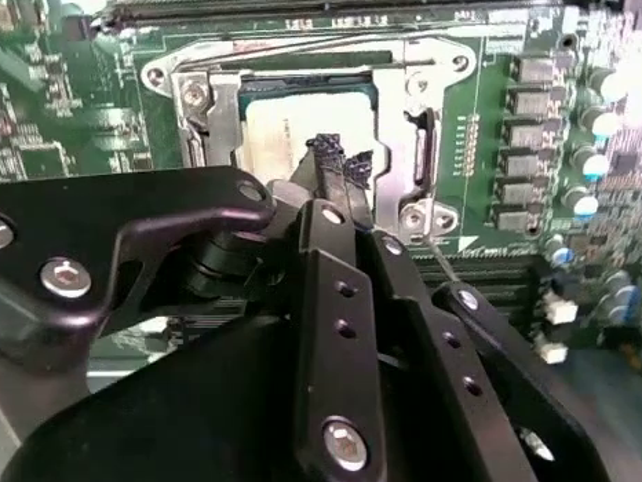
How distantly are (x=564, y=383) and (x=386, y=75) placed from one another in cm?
9.6

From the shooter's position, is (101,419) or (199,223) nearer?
(101,419)

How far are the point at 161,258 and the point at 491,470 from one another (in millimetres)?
62

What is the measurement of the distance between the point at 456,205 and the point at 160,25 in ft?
0.375

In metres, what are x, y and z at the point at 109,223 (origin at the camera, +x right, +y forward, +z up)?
(-0.033, 0.082, 0.003)

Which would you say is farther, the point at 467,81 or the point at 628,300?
the point at 628,300

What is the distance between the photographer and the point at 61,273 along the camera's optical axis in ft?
0.227

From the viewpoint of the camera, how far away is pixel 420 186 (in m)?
0.188

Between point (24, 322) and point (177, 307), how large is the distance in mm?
42

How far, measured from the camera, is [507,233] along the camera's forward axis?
20.1 centimetres

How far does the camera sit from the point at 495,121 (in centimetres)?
17.8

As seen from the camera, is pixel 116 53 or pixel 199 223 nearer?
pixel 199 223

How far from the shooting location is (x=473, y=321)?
114 millimetres

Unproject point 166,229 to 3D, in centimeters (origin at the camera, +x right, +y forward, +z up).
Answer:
(-2.6, 9.2, 0.2)

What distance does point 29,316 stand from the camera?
0.063 meters

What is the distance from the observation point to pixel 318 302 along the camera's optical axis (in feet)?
0.282

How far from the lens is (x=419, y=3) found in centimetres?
15.6

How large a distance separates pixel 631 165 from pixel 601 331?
0.073m

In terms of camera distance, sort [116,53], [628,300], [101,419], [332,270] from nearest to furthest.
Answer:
[101,419] < [332,270] < [116,53] < [628,300]

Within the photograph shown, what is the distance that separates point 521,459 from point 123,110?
0.494ft

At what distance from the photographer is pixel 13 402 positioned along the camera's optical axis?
0.208 feet

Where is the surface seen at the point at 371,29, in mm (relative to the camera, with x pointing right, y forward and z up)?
(15, 160, 63)

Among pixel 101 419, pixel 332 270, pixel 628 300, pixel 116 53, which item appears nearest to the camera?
pixel 101 419
